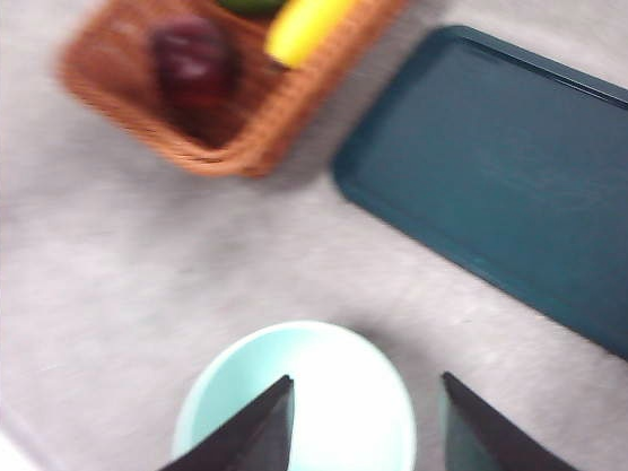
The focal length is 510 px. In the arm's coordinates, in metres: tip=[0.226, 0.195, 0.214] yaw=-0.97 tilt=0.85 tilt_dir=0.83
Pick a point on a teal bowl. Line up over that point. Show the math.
Teal bowl: pixel (333, 418)
Going straight down, the gripper lands at: (444, 462)
Offset right in the image: about -0.064 m
Offset up in the image: about 0.026 m
Image right, in the arm's axes = (cos(yaw), sin(yaw)) = (cos(-0.97), sin(-0.97)) = (0.565, -0.825)
Image up, in the arm's axes = (-sin(yaw), cos(yaw)) = (0.825, 0.565)
Move = offset right * image right + offset up * image up = -0.064 * (0.565, -0.825) + 0.026 * (0.825, 0.565) = (-0.015, 0.067) m
New position = tip + move = (0.226, 0.195) + (-0.015, 0.067) = (0.211, 0.262) m
Distance to move = sqrt((-0.015)^2 + 0.067^2) = 0.069 m
Lined up before moving (within 0.02 m)? 0.069 >= 0.02, so no
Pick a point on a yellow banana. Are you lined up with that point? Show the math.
Yellow banana: pixel (307, 24)
Going straight down, the gripper lands at: (444, 462)
Offset right in the image: about -0.069 m
Offset up in the image: about 0.278 m
Image right, in the arm's axes = (cos(yaw), sin(yaw)) = (cos(-0.97), sin(-0.97)) = (0.565, -0.825)
Image up, in the arm's axes = (-sin(yaw), cos(yaw)) = (0.825, 0.565)
Move = offset right * image right + offset up * image up = -0.069 * (0.565, -0.825) + 0.278 * (0.825, 0.565) = (0.190, 0.214) m
New position = tip + move = (0.226, 0.195) + (0.190, 0.214) = (0.416, 0.409) m
Distance to move = sqrt(0.190^2 + 0.214^2) = 0.286 m
Lined up (within 0.02 m)? 0.286 >= 0.02, so no
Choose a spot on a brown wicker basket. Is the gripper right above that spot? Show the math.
Brown wicker basket: pixel (118, 106)
Going straight down, the gripper lands at: (444, 462)
Offset right in the image: about -0.197 m
Offset up in the image: about 0.221 m
Image right, in the arm's axes = (cos(yaw), sin(yaw)) = (cos(-0.97), sin(-0.97)) = (0.565, -0.825)
Image up, in the arm's axes = (-sin(yaw), cos(yaw)) = (0.825, 0.565)
Move = offset right * image right + offset up * image up = -0.197 * (0.565, -0.825) + 0.221 * (0.825, 0.565) = (0.071, 0.287) m
New position = tip + move = (0.226, 0.195) + (0.071, 0.287) = (0.297, 0.482) m
Distance to move = sqrt(0.071^2 + 0.287^2) = 0.296 m
Lined up (within 0.02 m)? 0.296 >= 0.02, so no
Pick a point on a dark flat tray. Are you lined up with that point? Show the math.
Dark flat tray: pixel (534, 193)
Going straight down, the gripper lands at: (444, 462)
Offset right in the image: about 0.068 m
Offset up in the image: about 0.162 m
Image right, in the arm's axes = (cos(yaw), sin(yaw)) = (cos(-0.97), sin(-0.97)) = (0.565, -0.825)
Image up, in the arm's axes = (-sin(yaw), cos(yaw)) = (0.825, 0.565)
Move = offset right * image right + offset up * image up = 0.068 * (0.565, -0.825) + 0.162 * (0.825, 0.565) = (0.172, 0.035) m
New position = tip + move = (0.226, 0.195) + (0.172, 0.035) = (0.398, 0.230) m
Distance to move = sqrt(0.172^2 + 0.035^2) = 0.176 m
Lined up (within 0.02 m)? 0.176 >= 0.02, so no
